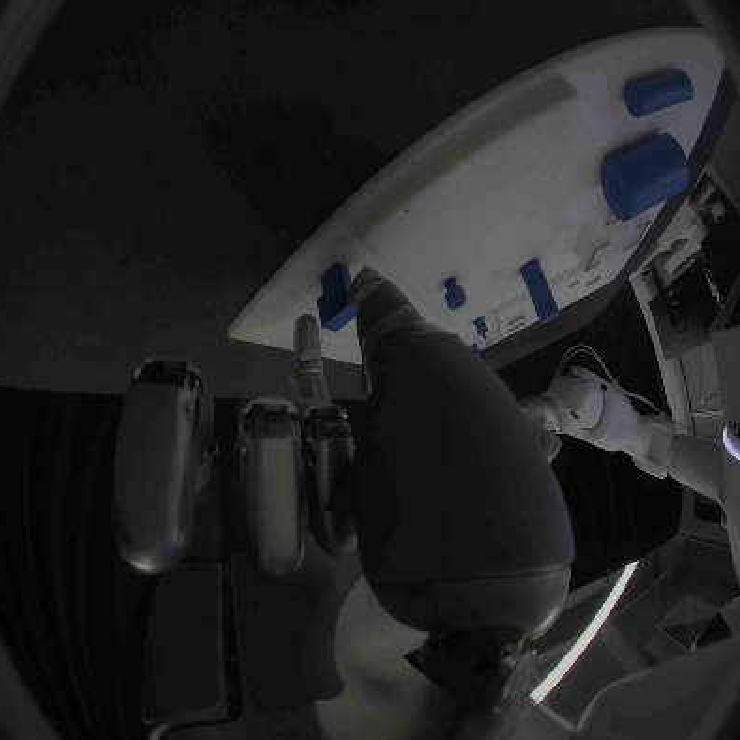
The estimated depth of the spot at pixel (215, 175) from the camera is 7.6cm.
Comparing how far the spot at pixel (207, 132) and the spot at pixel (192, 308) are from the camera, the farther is the spot at pixel (192, 308).
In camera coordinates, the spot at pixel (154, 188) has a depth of 6.7cm.
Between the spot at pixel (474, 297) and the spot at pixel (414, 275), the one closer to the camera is the spot at pixel (414, 275).
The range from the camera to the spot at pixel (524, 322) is 33.2cm.
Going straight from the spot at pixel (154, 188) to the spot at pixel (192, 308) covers 7.5cm.
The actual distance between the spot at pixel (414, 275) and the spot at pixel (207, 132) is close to 11.4cm.
